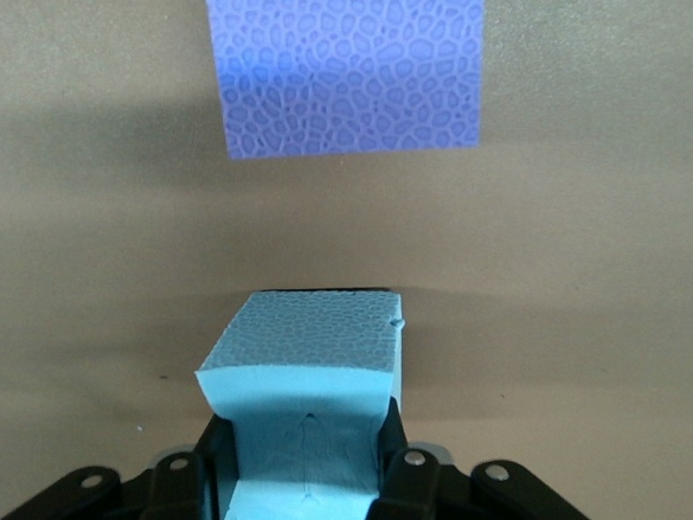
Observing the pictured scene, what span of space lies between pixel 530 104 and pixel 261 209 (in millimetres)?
102

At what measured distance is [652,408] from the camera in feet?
0.64

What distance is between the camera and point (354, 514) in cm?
13.8

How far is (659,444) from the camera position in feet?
0.66

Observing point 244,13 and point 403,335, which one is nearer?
point 244,13

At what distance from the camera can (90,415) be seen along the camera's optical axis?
0.22 meters

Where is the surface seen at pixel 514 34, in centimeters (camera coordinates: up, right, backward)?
(7.3, 5.4, -14.7)

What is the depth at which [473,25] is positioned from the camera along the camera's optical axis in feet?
0.45

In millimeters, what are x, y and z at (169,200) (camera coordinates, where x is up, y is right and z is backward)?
(23, -68, -175)

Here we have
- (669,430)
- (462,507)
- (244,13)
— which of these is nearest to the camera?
(462,507)

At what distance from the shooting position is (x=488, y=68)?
15.2 centimetres

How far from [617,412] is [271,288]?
15.7cm

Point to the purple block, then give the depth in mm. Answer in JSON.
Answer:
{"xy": [345, 62], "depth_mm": 142}

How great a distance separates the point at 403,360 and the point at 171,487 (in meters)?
0.11

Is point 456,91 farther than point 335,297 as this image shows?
No

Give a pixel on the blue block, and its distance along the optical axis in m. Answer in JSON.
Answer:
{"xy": [303, 417], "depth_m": 0.131}

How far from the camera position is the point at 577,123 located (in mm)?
156

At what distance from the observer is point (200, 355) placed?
200 millimetres

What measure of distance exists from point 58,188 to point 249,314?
0.302ft
